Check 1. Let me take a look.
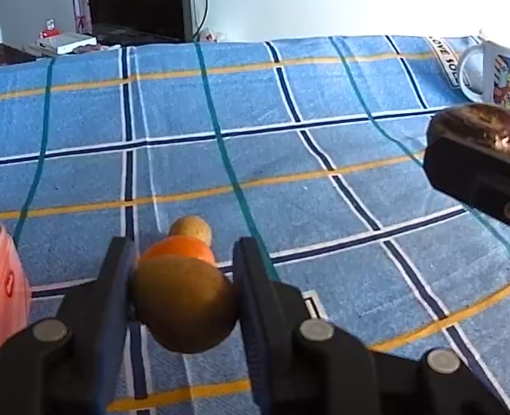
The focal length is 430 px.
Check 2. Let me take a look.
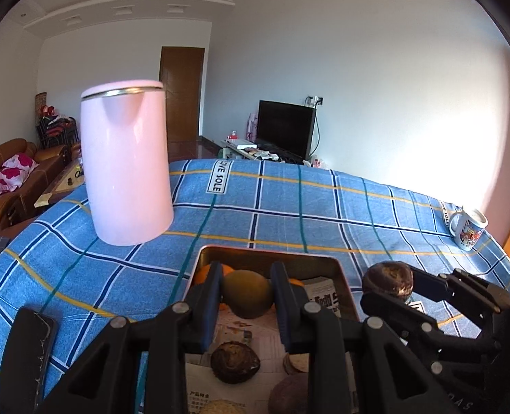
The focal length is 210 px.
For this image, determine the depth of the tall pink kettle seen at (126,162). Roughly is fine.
21 centimeters
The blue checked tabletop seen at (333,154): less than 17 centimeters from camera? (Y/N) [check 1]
N
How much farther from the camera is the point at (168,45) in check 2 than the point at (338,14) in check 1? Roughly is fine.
161 centimeters
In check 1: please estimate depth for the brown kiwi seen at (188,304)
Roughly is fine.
10 centimeters
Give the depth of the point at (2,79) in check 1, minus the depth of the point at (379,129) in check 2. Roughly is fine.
-81 centimeters
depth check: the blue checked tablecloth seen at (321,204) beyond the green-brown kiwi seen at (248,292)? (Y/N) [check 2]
Y
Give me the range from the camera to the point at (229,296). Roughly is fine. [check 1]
11 centimeters
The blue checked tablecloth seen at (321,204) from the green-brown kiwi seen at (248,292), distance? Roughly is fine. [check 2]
32 centimeters
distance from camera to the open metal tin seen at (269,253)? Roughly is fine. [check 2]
21 centimeters
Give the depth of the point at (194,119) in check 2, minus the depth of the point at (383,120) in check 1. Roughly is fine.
363 centimeters
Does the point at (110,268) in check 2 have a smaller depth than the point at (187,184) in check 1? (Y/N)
Y
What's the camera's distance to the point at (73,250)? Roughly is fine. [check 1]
24 centimeters
